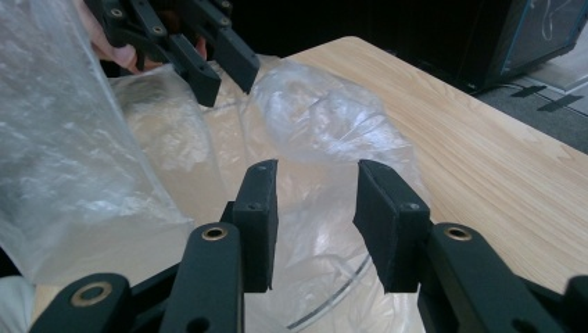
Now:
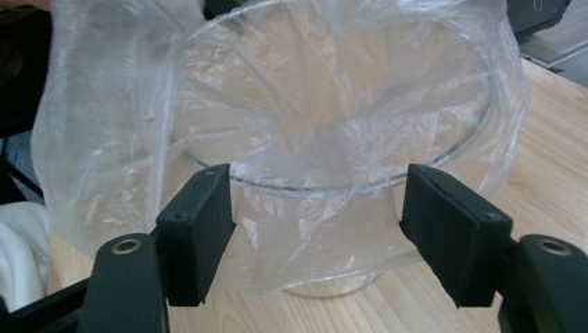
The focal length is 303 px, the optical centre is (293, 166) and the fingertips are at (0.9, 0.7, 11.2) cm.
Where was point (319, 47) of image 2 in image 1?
[259, 153]
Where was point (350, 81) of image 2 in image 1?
[291, 181]
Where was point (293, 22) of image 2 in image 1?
[241, 128]
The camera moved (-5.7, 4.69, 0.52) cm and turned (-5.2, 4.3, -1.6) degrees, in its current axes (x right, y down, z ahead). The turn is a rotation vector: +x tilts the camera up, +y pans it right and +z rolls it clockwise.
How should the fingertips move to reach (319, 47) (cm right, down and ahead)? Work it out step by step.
In image 1: (259, 153)
Lens distortion: small
Without the rotation = (259, 153) rotated by (5.2, -4.3, 1.6) degrees = (236, 124)
Parallax in x = 236 - 319 = -83 px
Pixels from centre = 236 - 293 = -57 px
Depth = (focal length * move right - pixels from centre * move ahead) / parallax = (303 * (-5.7) - (-57) * 0.52) / (-83) = (-1727.1 - (-29.64)) / (-83) = -1697.46 / (-83) = 20.5 cm
Right of the camera = (x - centre x) * depth / focal length = (319 - 293) * 20.5 / 303 = 1.8 cm
Down from the camera = (y - centre y) * depth / focal length = (47 - 166) * 20.5 / 303 = -8.1 cm
Offset = (right, down, depth) - fingertips = (1.8, -8.1, 20.5) - (0.9, 0.7, 11.2) = (0.9, -8.8, 9.3) cm
If I closed now, would that point be between the fingertips? no
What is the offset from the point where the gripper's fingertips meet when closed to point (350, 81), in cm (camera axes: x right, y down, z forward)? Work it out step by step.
In image 1: (291, 181)
Lens distortion: small
Without the rotation = (291, 181) rotated by (5.2, -4.3, 1.6) degrees = (268, 153)
Parallax in x = 268 - 350 = -82 px
Pixels from centre = 268 - 293 = -25 px
Depth = (focal length * move right - pixels from centre * move ahead) / parallax = (303 * (-5.7) - (-25) * 0.52) / (-82) = (-1727.1 - (-13)) / (-82) = -1714.1 / (-82) = 20.9 cm
Right of the camera = (x - centre x) * depth / focal length = (350 - 293) * 20.9 / 303 = 3.9 cm
Down from the camera = (y - centre y) * depth / focal length = (81 - 166) * 20.9 / 303 = -5.9 cm
Offset = (right, down, depth) - fingertips = (3.9, -5.9, 20.9) - (0.9, 0.7, 11.2) = (3.0, -6.6, 9.7) cm
If I closed now, would that point be between the fingertips? no
